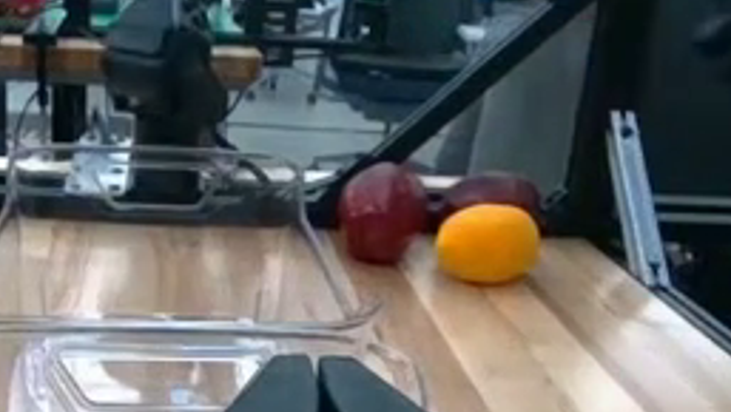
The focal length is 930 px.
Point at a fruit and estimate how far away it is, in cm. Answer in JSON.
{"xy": [490, 240], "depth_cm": 65.7}
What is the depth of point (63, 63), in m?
1.731
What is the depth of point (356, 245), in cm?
70.1
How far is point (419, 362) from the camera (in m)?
0.548
